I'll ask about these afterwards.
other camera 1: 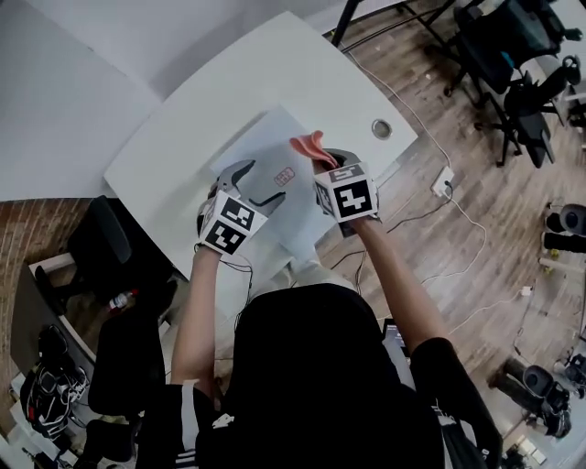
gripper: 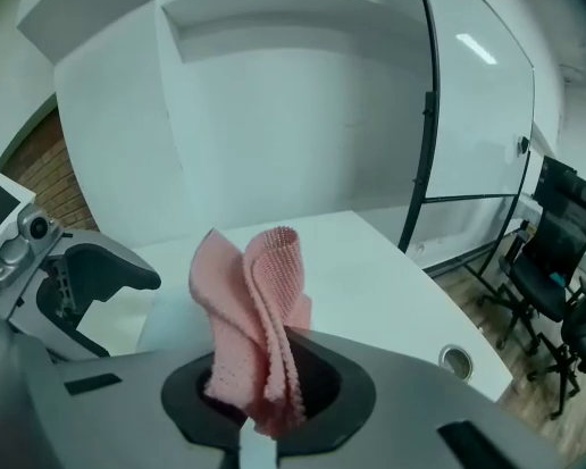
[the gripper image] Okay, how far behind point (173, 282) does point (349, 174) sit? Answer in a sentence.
From the camera, point (349, 174) is more distant than point (173, 282) by 14.9 inches.
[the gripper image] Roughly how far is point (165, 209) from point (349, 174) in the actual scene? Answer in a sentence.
A string stretched from point (165, 209) to point (349, 174) would measure 27.9 inches.
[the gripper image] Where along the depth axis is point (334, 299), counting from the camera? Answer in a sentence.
The camera is separated from point (334, 299) by 11.5 inches.
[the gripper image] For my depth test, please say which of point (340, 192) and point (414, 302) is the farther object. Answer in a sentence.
Of point (340, 192) and point (414, 302), the camera is farther from point (340, 192).
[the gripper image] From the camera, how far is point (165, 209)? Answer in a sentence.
The camera sees point (165, 209) at a depth of 17.2 inches.
